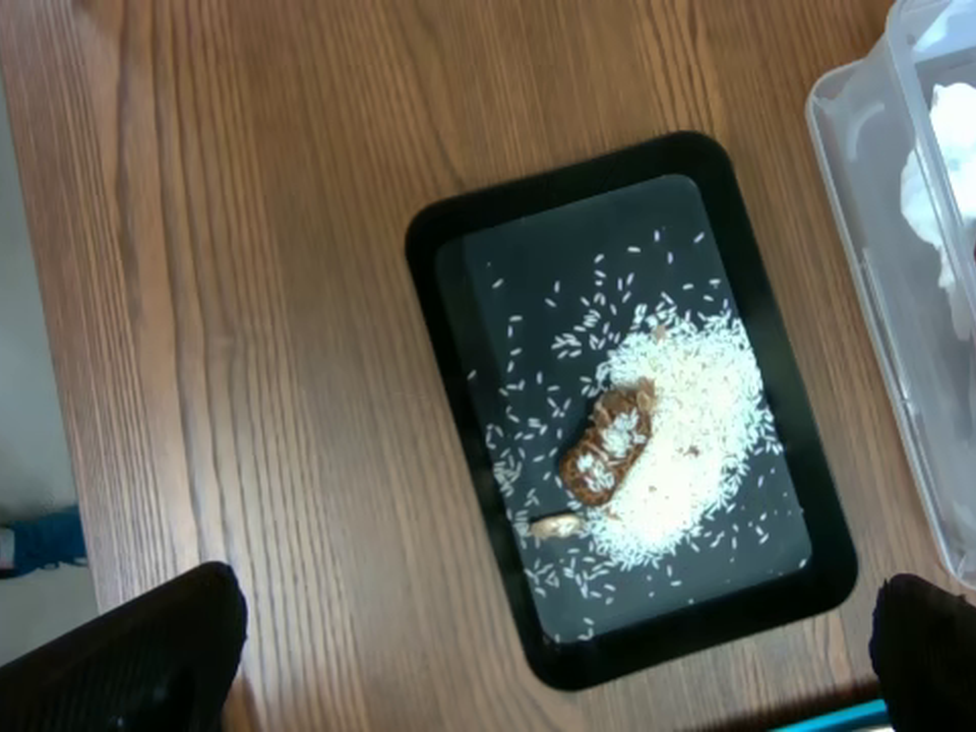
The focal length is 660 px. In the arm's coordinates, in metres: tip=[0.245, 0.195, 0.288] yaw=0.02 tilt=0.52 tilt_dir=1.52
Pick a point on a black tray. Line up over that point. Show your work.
Black tray: pixel (507, 240)
Going straight down, the gripper lands at: (537, 458)
Gap right in the picture ≈ -0.019 m
Gap up in the picture ≈ 0.128 m
Picture right, in the arm's axes = (cos(yaw), sin(yaw)) = (cos(0.02), sin(0.02)) = (1.000, 0.020)
Picture up, in the arm's axes = (-sin(yaw), cos(yaw)) = (-0.020, 1.000)
Move = gap right × picture right + gap up × picture up = -0.019 × (1.000, 0.020) + 0.128 × (-0.020, 1.000) = (-0.022, 0.128) m
Goal = tip + move = (0.245, 0.195) + (-0.022, 0.128) = (0.223, 0.323) m
Length of the move = √((-0.022)² + 0.128²) = 0.130 m
Lined up already (within 0.02 m)? 0.130 ≥ 0.02, so no
